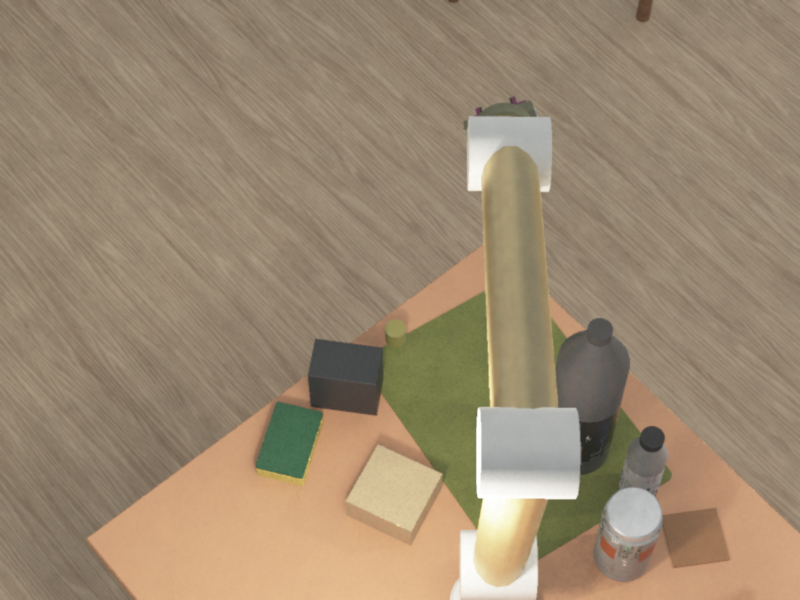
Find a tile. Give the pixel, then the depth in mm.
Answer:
(695, 537), 2217 mm

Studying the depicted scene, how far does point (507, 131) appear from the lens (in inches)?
72.61

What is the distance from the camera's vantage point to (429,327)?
237.4 cm

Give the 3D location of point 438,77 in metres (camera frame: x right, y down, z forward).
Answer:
(0.075, -0.434, 3.366)

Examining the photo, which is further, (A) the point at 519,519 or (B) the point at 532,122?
(B) the point at 532,122

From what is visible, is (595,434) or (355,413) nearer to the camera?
(595,434)

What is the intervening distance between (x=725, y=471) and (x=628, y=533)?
0.256 meters

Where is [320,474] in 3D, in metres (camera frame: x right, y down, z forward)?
(-0.104, 0.229, 2.264)

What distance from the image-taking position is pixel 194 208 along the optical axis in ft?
10.530

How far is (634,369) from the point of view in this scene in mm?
3039

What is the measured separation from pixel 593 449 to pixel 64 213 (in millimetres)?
1374

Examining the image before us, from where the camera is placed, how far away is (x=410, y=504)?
2.191m

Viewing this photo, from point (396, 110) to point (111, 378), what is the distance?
768 millimetres

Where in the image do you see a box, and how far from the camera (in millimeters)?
(394, 494), 2198 millimeters

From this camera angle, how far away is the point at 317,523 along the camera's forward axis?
2.229 metres

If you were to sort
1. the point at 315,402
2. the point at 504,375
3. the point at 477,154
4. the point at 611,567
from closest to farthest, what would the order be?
the point at 504,375 < the point at 477,154 < the point at 611,567 < the point at 315,402

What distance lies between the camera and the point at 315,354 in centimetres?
225.0

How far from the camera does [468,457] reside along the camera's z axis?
2.275 metres

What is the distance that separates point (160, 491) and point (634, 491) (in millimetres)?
617
